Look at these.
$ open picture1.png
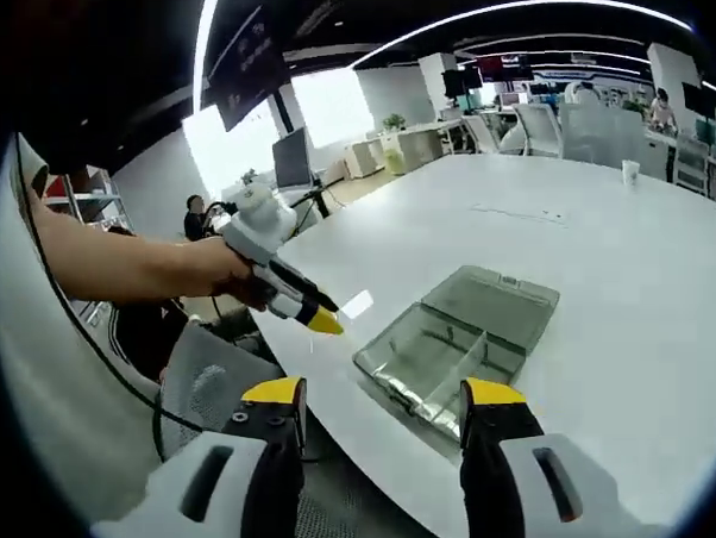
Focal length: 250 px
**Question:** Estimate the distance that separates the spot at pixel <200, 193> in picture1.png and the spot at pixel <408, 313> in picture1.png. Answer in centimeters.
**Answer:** 426.1 cm.

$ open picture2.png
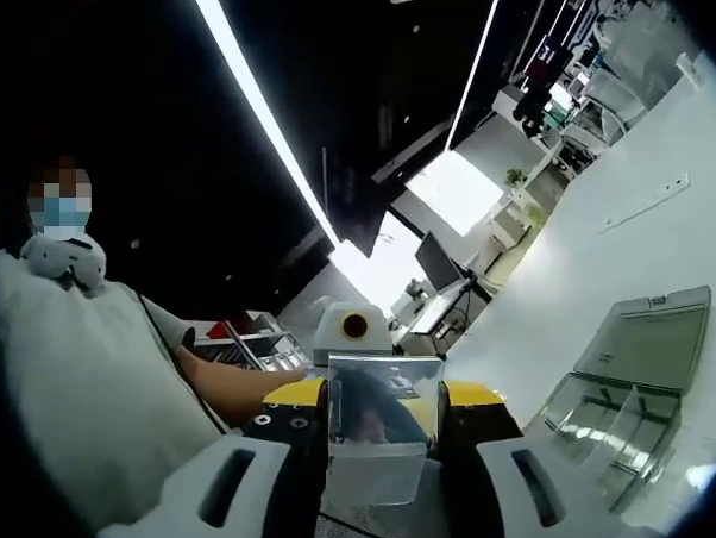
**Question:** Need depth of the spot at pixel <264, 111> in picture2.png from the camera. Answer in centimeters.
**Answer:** 140.5 cm.

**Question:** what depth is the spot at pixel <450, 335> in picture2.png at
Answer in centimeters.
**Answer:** 257.4 cm.

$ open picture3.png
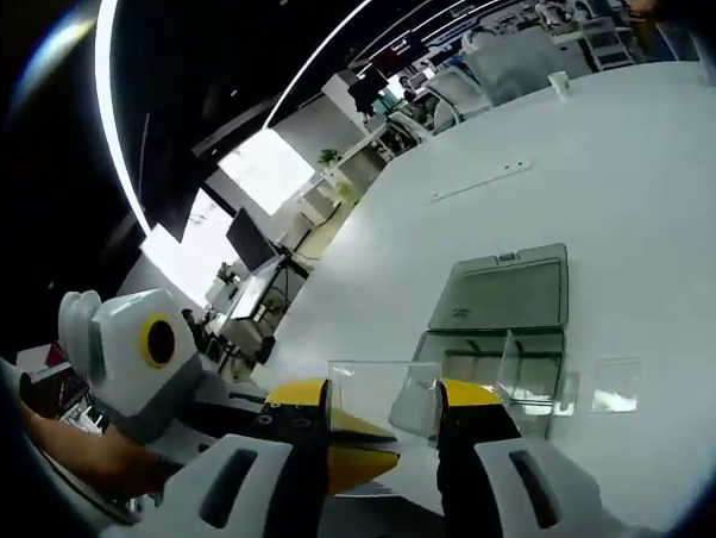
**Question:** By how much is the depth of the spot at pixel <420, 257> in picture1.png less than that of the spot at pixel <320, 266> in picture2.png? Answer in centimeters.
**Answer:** 425.9 cm.

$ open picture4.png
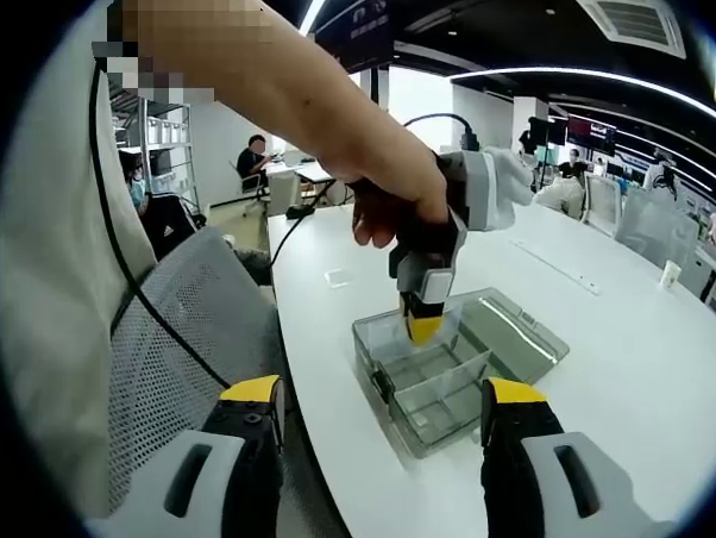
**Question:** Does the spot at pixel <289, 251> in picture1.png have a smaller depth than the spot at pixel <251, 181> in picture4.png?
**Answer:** Yes.

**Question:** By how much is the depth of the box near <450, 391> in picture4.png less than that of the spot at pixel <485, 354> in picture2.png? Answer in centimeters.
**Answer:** 30.1 cm.

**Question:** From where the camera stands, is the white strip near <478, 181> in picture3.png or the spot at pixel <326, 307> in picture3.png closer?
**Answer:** The white strip near <478, 181> in picture3.png.

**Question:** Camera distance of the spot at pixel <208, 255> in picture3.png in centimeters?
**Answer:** 364.7 cm.

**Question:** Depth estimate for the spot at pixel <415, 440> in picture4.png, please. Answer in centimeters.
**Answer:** 16.5 cm.

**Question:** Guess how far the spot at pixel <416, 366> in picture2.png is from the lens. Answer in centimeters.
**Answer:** 10.3 cm.

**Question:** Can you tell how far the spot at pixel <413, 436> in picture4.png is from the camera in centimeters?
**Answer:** 16.7 cm.

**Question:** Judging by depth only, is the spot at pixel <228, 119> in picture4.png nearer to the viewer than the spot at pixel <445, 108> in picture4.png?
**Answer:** Yes.

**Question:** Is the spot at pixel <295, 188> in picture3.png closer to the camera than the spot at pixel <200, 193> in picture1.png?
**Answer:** No.

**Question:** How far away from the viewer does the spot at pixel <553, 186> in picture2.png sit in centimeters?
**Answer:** 291.3 cm.

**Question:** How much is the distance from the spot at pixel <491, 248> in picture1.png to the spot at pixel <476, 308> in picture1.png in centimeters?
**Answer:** 19.1 cm.

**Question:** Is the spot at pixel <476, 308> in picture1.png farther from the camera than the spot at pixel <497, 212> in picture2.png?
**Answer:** No.

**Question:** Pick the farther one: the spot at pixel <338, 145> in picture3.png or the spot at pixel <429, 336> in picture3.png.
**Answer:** The spot at pixel <338, 145> in picture3.png.

